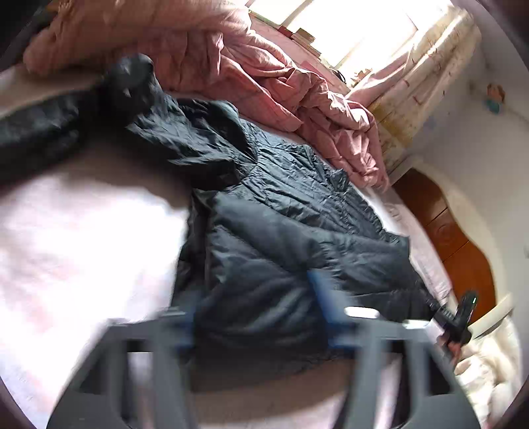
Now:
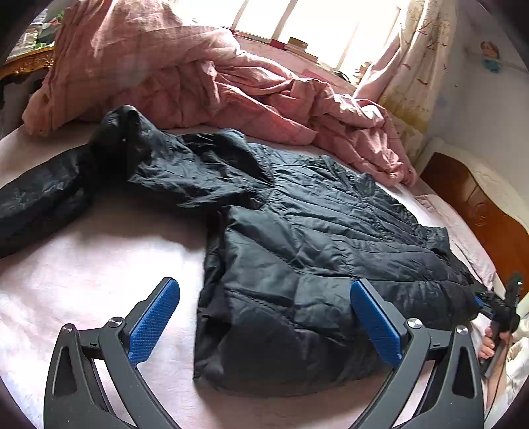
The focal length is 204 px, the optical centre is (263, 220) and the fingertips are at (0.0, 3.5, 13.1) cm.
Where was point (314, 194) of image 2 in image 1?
[291, 177]
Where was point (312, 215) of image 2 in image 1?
[289, 195]
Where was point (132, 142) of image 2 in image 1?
[140, 92]
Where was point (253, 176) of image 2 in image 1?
[239, 149]
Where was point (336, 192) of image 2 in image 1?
[311, 181]
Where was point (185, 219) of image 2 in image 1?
[172, 177]
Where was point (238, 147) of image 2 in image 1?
[231, 120]
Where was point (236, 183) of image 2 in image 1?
[224, 152]
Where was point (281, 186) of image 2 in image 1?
[263, 164]
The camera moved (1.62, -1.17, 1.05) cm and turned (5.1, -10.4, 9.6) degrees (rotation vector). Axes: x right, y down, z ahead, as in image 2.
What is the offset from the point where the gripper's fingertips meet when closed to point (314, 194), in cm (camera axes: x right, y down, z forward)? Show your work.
Same point in image 1: (291, 177)
Lens distortion: too large to triangulate
Estimated depth ≈ 29.9 cm
Right of the camera ≈ 7.7 cm
Down from the camera ≈ -4.0 cm
From the fingertips = (right, down, depth) - fingertips = (7.7, -4.0, 29.9) - (0.0, 3.5, 13.1) = (7.7, -7.5, 16.8) cm
Would the fingertips close on that exact spot? no
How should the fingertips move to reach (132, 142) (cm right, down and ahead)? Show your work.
Same point in image 1: (140, 92)
Lens distortion: too large to triangulate
Estimated depth ≈ 13.9 cm
Right of the camera ≈ -11.2 cm
Down from the camera ≈ -6.7 cm
From the fingertips = (right, down, depth) - fingertips = (-11.2, -6.7, 13.9) - (0.0, 3.5, 13.1) = (-11.2, -10.2, 0.8) cm
Would the fingertips close on that exact spot? no
